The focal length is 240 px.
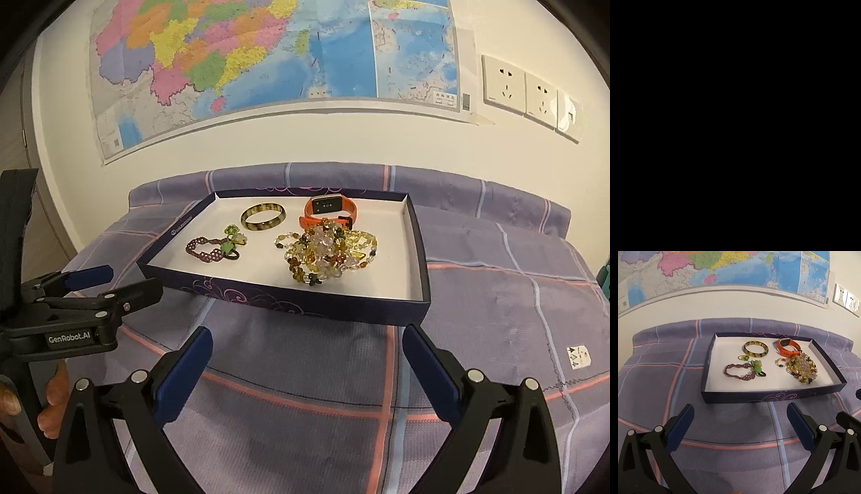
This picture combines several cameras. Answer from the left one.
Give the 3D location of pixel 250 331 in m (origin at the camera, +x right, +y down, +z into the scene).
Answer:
(-0.046, 0.056, 0.180)

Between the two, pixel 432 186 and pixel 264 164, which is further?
pixel 264 164

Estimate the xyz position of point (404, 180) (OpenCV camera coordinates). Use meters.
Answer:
(0.153, -0.131, 0.327)

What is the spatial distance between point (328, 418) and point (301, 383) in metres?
0.031

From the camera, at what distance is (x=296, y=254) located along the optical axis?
0.788ft

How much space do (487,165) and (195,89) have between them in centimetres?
54.5

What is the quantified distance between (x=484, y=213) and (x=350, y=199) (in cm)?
24.6

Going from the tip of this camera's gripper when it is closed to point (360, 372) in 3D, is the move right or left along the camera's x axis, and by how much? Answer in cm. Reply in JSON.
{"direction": "right", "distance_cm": 3.6}

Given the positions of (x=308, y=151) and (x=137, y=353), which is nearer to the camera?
(x=137, y=353)

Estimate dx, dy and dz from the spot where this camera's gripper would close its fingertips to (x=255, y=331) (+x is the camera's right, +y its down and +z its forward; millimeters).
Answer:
(-42, 19, 51)

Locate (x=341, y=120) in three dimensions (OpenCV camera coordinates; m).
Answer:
(0.056, -0.227, 0.316)

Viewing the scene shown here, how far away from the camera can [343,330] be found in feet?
0.568

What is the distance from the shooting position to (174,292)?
8.72 inches

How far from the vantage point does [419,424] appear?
0.352 ft

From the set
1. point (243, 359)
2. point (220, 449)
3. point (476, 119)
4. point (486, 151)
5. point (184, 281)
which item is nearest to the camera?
point (220, 449)

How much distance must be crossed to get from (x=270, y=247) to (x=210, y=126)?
1.002 feet

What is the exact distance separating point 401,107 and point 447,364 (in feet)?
1.160

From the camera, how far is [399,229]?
0.874 feet

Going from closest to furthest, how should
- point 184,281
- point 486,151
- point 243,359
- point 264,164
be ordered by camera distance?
point 243,359 < point 184,281 < point 486,151 < point 264,164

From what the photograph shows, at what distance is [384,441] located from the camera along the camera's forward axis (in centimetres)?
10.3

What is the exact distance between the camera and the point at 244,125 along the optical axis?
356 mm

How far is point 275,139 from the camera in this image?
0.363m

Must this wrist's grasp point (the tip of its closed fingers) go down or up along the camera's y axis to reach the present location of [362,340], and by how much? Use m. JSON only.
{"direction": "down", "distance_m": 0.021}

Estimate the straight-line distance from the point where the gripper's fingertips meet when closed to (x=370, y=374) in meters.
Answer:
0.060

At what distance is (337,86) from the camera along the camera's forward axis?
0.913 feet

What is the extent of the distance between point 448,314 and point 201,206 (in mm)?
347

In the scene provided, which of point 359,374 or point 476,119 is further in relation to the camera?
point 476,119
